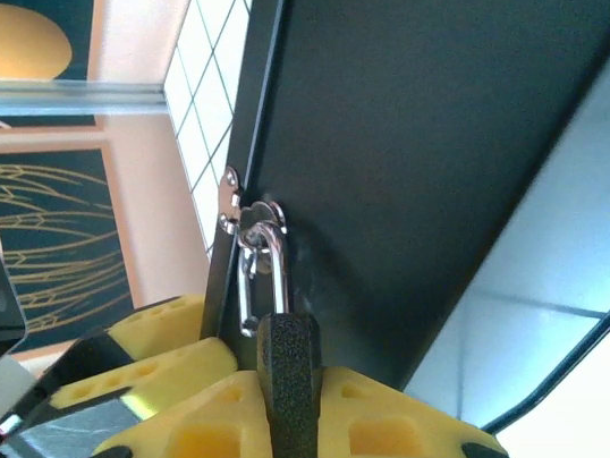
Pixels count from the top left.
Looking through the camera, the padlock located at (290, 355) is about 7.9 cm away.
The distance from the camera to the point at (434, 28) is 7.8 cm.
The z-distance from the camera to the black box located at (420, 128) is 8.3 cm.
The distance separating the black box located at (420, 128) and the padlock located at (290, 355) is roughly 4.7 cm.
In the depth comparison of the point at (215, 54) and the point at (17, 204), the closer one is the point at (215, 54).
The point at (145, 365) sits deeper in the scene than the point at (291, 95), by 5.1 cm.
Between the point at (293, 126) and the point at (555, 172), the greater distance from the camera belongs to the point at (293, 126).
The point at (215, 54) and the point at (293, 126) sit about 50.3 cm from each other.
